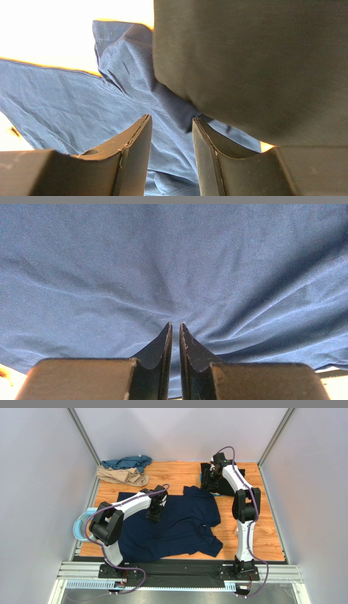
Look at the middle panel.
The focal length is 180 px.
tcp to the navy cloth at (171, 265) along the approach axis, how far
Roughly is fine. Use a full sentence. Measured along the approach axis, the fingertips are short of the navy cloth at (171, 265) by 3 centimetres.
